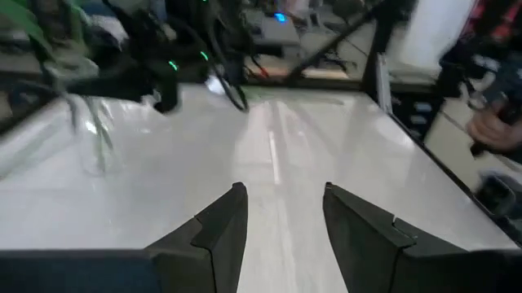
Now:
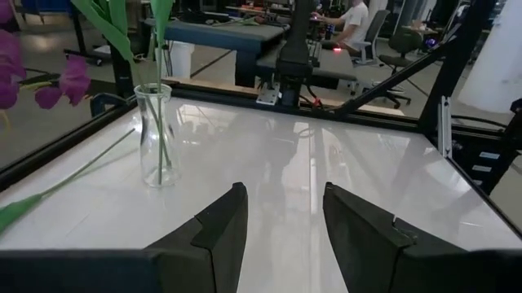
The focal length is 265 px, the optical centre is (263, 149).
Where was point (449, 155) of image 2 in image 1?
[389, 111]
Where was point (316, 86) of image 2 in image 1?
[262, 56]
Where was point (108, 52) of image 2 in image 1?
[26, 39]
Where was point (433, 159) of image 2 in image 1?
[377, 115]
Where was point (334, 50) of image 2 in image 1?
[278, 18]
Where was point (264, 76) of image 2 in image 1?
[208, 49]
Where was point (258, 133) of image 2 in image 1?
[206, 108]
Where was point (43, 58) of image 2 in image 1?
out of view
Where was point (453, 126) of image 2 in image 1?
[391, 83]
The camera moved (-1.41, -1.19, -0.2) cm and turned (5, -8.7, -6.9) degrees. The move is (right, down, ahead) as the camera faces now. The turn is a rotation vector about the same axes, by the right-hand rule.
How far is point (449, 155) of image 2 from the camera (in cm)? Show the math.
Same point in image 1: (389, 111)
Lens distortion: small
Without the rotation = (389, 111) rotated by (-5, 8.7, 6.9) degrees = (444, 151)
Shift in x = 444 − 449 = -5 px, too small to triangulate
Depth ≈ 58.7 cm
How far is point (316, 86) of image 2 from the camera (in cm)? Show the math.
Same point in image 1: (262, 56)
Lens distortion: small
Without the rotation = (262, 56) rotated by (-5, 8.7, 6.9) degrees = (312, 83)
Shift in x = 312 − 316 = -4 px, too small to triangulate
Depth ≈ 92.5 cm
